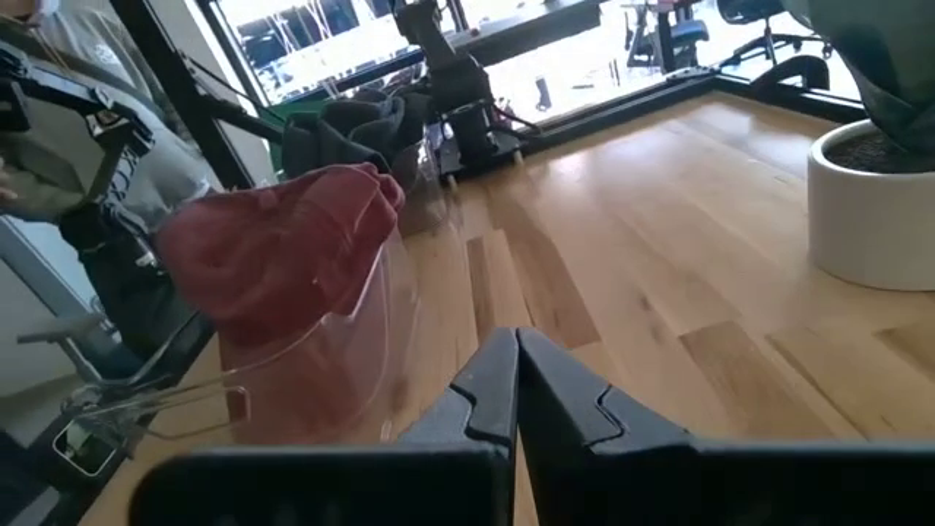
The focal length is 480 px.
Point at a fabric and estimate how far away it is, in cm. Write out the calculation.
Position in the image: (268, 249)
Opposite edges: (178, 290), (397, 217)
Apparent size = sqrt((397 - 178)^2 + (290 - 217)^2) = 231 px
Real size: about 16.9 cm
Distance = focal length * real size / apparent size = 480 * 16.9 / 231 = 35.1 cm
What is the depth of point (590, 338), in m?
0.334
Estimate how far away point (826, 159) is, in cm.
29.6
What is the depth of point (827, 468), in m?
0.035
